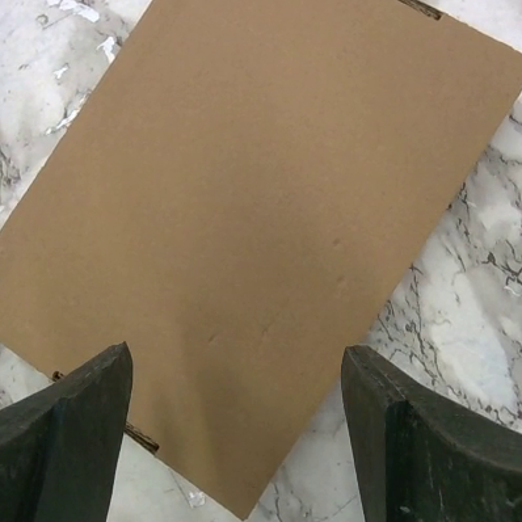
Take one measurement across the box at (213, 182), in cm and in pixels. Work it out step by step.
Actual span: about 14.1 cm
Edge pixels: (88, 101), (389, 295)
Apparent span = sqrt((389 - 88)^2 + (295 - 101)^2) = 358 px
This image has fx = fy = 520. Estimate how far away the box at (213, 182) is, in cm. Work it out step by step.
Depth = focal length * actual span / apparent span = 520 * 14.1 / 358 = 20.5 cm
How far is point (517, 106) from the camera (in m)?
0.219
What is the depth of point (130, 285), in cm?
19.7
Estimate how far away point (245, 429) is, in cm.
18.7
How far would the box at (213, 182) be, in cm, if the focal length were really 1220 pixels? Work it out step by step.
Depth = focal length * actual span / apparent span = 1220 * 14.1 / 358 = 48.1 cm
